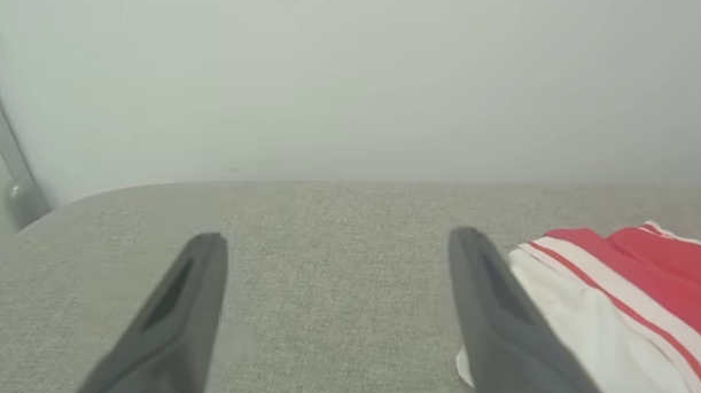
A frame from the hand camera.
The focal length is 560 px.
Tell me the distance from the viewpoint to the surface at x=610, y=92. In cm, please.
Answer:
roughly 52.8 cm
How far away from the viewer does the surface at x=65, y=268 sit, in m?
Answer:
roughly 0.352 m
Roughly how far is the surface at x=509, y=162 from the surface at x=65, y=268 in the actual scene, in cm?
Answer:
roughly 42.5 cm
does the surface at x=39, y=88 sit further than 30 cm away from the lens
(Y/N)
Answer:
Y
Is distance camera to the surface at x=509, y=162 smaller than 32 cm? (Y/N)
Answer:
N
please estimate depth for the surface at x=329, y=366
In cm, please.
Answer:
roughly 24.8 cm
